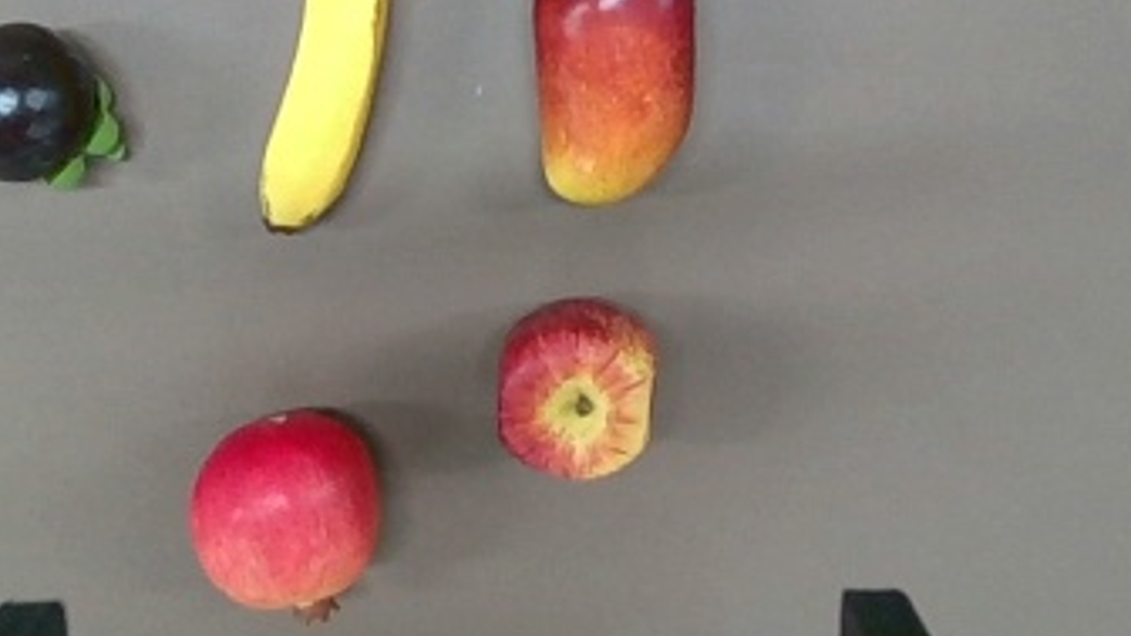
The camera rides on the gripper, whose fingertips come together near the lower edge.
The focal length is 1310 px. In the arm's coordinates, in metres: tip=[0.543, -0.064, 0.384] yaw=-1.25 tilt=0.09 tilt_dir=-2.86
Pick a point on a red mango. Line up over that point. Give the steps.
Red mango: at (617, 45)
Spot straight below the gripper: (524, 112)
Gap right in the picture: about 0.037 m
Gap up in the picture: about 0.034 m
Picture right, in the arm's axes = (cos(yaw), sin(yaw)) = (cos(-1.25), sin(-1.25)) = (0.315, -0.949)
Picture up, in the arm's axes = (-sin(yaw), cos(yaw)) = (0.949, 0.315)
Move = gap right * picture right + gap up * picture up = 0.037 * (0.315, -0.949) + 0.034 * (0.949, 0.315) = (0.044, -0.024) m
Goal = tip + move = (0.543, -0.064) + (0.044, -0.024) = (0.587, -0.088) m
Distance to move = sqrt(0.044^2 + (-0.024)^2) = 0.050 m
Lined up to begin with (within 0.02 m)? 0.050 >= 0.02, so no
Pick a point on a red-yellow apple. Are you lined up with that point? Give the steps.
Red-yellow apple: at (577, 388)
Spot straight below the gripper: (524, 112)
Gap right in the picture: about 0.020 m
Gap up in the picture: about -0.099 m
Picture right, in the arm's axes = (cos(yaw), sin(yaw)) = (cos(-1.25), sin(-1.25)) = (0.315, -0.949)
Picture up, in the arm's axes = (-sin(yaw), cos(yaw)) = (0.949, 0.315)
Move = gap right * picture right + gap up * picture up = 0.020 * (0.315, -0.949) + (-0.099) * (0.949, 0.315) = (-0.088, -0.050) m
Goal = tip + move = (0.543, -0.064) + (-0.088, -0.050) = (0.455, -0.114) m
Distance to move = sqrt((-0.088)^2 + (-0.050)^2) = 0.101 m
Lined up (within 0.02 m)? 0.101 >= 0.02, so no
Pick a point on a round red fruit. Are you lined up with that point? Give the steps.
Round red fruit: at (287, 509)
Spot straight below the gripper: (524, 112)
Gap right in the picture: about -0.095 m
Gap up in the picture: about -0.147 m
Picture right, in the arm's axes = (cos(yaw), sin(yaw)) = (cos(-1.25), sin(-1.25)) = (0.315, -0.949)
Picture up, in the arm's axes = (-sin(yaw), cos(yaw)) = (0.949, 0.315)
Move = gap right * picture right + gap up * picture up = -0.095 * (0.315, -0.949) + (-0.147) * (0.949, 0.315) = (-0.169, 0.044) m
Goal = tip + move = (0.543, -0.064) + (-0.169, 0.044) = (0.374, -0.020) m
Distance to move = sqrt((-0.169)^2 + 0.044^2) = 0.175 m
Lined up (within 0.02 m)? 0.175 >= 0.02, so no
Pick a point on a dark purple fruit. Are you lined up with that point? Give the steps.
Dark purple fruit: at (15, 99)
Spot straight below the gripper: (524, 112)
Gap right in the picture: about -0.190 m
Gap up in the picture: about 0.018 m
Picture right, in the arm's axes = (cos(yaw), sin(yaw)) = (cos(-1.25), sin(-1.25)) = (0.315, -0.949)
Picture up, in the arm's axes = (-sin(yaw), cos(yaw)) = (0.949, 0.315)
Move = gap right * picture right + gap up * picture up = -0.190 * (0.315, -0.949) + 0.018 * (0.949, 0.315) = (-0.043, 0.186) m
Goal = tip + move = (0.543, -0.064) + (-0.043, 0.186) = (0.500, 0.122) m
Distance to move = sqrt((-0.043)^2 + 0.186^2) = 0.191 m
Lined up (within 0.02 m)? 0.191 >= 0.02, so no
